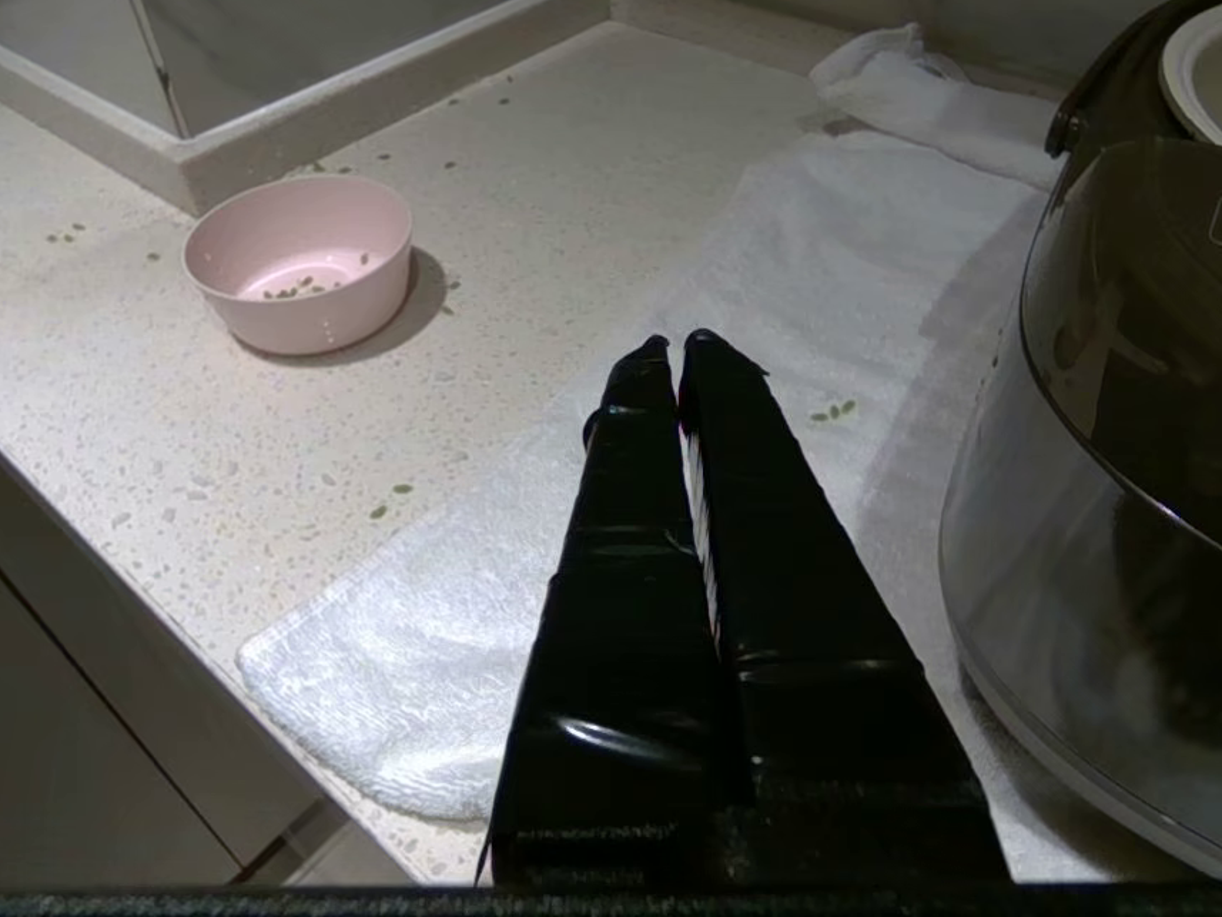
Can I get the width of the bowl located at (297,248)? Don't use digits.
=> Twelve centimetres.
